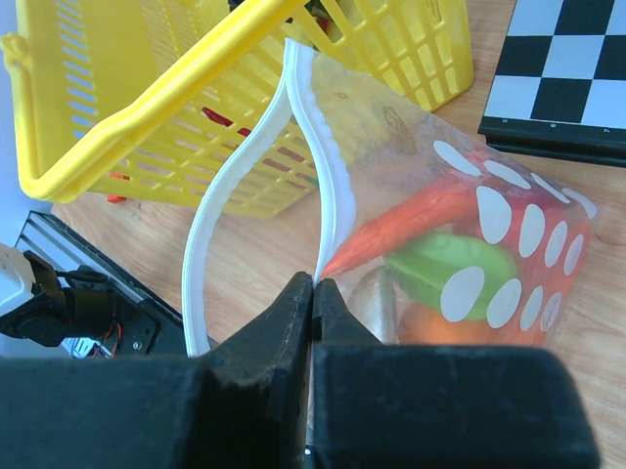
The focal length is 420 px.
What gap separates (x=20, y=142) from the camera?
288mm

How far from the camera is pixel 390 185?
6.03 inches

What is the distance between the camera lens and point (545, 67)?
317 mm

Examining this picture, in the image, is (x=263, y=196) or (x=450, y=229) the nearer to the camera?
(x=450, y=229)

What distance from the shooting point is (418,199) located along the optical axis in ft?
0.525

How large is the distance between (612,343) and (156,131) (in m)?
0.339

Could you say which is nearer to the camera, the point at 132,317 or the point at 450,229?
the point at 450,229

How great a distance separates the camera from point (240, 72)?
0.773 ft

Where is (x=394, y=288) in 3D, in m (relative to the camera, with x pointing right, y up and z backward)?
(0.030, -0.020, -0.153)

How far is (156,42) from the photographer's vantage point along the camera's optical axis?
48.2cm

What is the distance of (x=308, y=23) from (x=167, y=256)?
1.307 ft

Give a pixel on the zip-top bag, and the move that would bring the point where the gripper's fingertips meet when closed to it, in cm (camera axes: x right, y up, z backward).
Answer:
[508, 224], offset (9.3, 2.2, -4.7)

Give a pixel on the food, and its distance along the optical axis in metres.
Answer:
(410, 219), 0.156 metres

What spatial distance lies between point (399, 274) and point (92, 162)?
20.0cm

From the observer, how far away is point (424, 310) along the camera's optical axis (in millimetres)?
161

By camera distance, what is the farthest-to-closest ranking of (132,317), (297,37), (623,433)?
(132,317), (623,433), (297,37)

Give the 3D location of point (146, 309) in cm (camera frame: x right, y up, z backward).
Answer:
(-21.1, -9.5, -54.1)

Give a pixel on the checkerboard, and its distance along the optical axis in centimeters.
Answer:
(625,68), 28.8 centimeters

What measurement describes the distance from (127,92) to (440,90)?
0.286 meters

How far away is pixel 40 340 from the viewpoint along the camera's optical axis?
1.584 feet
